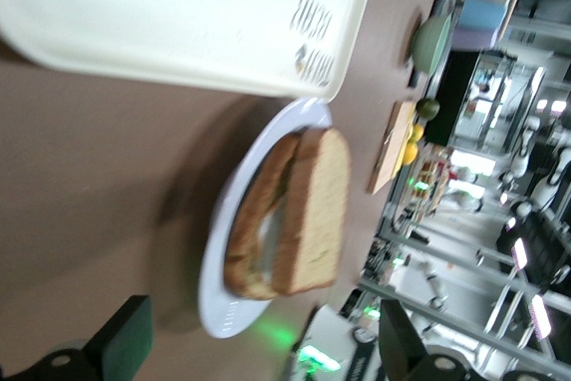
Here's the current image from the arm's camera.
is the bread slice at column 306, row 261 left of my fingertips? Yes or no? no
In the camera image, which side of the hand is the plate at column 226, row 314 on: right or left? left
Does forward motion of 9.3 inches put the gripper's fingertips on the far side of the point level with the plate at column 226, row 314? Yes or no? yes
